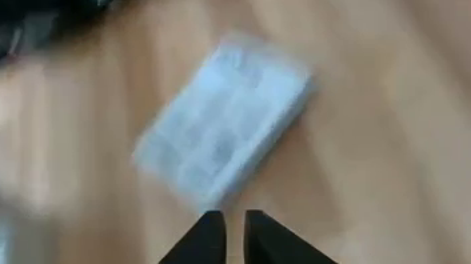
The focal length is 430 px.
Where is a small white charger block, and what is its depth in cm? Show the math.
Location: (212, 135)
Opposite edges: (171, 186), (278, 52)
Apparent span = sqrt((278 - 171)^2 + (186 - 52)^2) = 171 px
Physical span: about 12.9 cm
Distance from the camera = focal length * physical span / apparent span = 430 * 12.9 / 171 = 32.4 cm
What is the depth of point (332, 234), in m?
0.253
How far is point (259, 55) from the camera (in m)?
0.313
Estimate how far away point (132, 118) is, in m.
0.360
